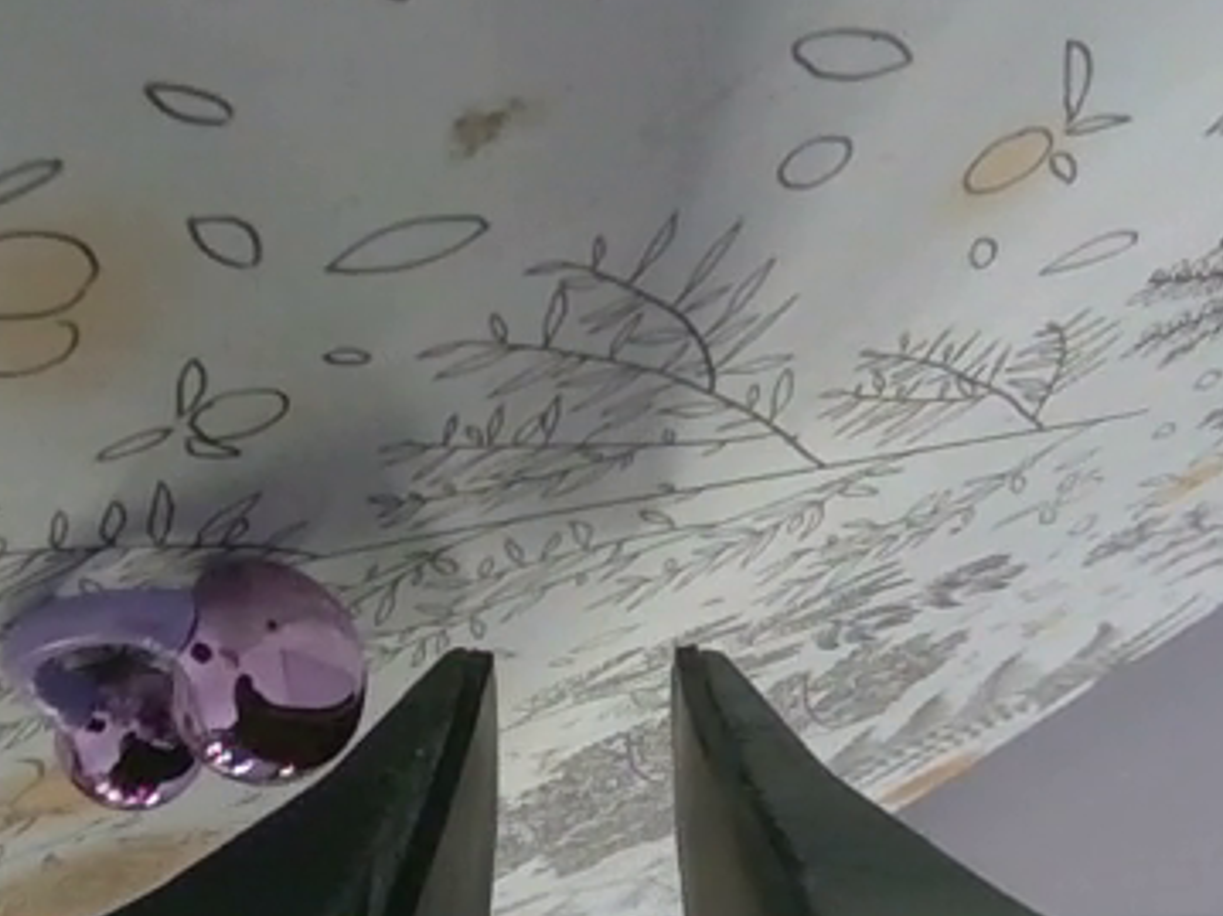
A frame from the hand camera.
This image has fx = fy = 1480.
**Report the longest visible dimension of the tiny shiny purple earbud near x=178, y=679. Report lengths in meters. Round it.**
0.03

